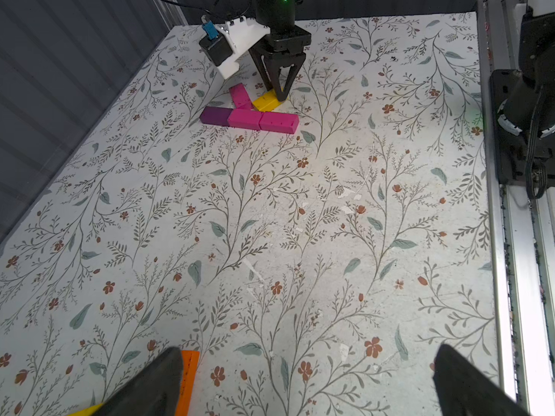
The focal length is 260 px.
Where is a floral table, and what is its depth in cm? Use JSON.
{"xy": [297, 242], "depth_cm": 32.9}
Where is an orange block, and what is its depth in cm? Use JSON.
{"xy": [187, 389], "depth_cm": 26.7}
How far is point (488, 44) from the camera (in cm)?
44.3
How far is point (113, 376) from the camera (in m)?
0.291
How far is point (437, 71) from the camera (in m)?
0.429
